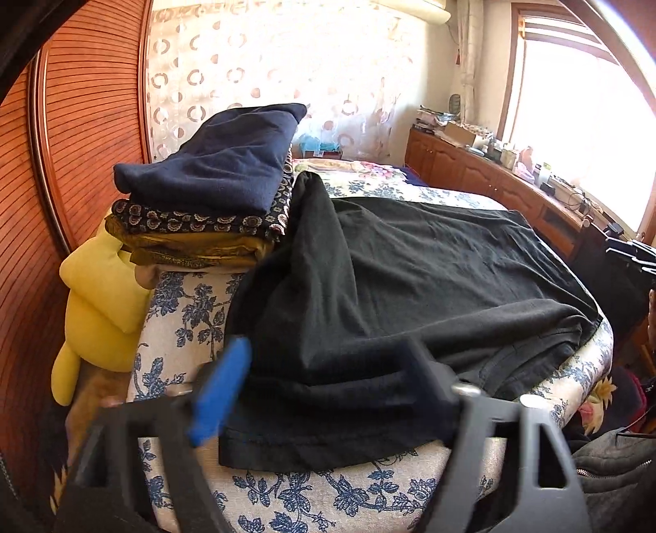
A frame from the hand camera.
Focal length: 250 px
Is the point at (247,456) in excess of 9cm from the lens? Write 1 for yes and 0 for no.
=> 1
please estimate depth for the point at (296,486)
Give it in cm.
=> 10.4cm
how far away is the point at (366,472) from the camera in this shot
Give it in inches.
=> 4.4in
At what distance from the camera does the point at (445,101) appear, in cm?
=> 175.0cm
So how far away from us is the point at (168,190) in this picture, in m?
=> 0.176m
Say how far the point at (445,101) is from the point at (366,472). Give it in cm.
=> 265.8cm
